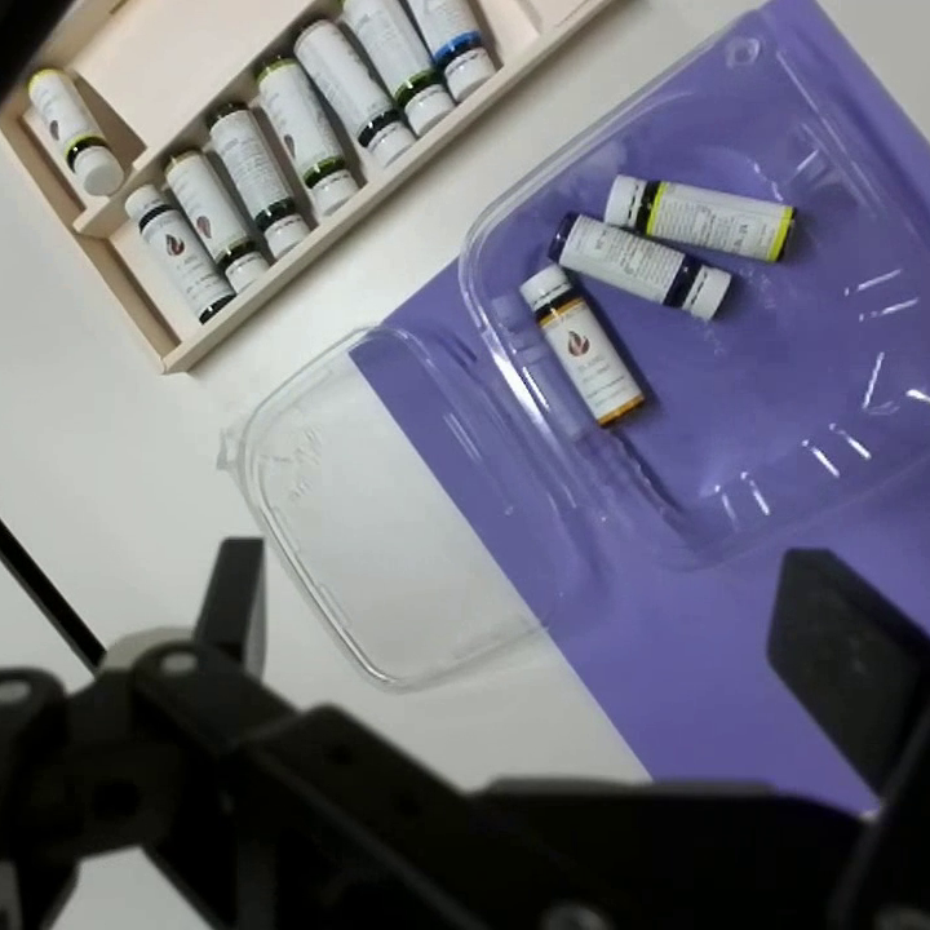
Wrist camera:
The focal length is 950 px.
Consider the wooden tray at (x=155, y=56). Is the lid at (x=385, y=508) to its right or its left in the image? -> right
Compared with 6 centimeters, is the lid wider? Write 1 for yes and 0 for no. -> 1
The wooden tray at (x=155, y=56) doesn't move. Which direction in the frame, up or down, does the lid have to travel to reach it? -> up
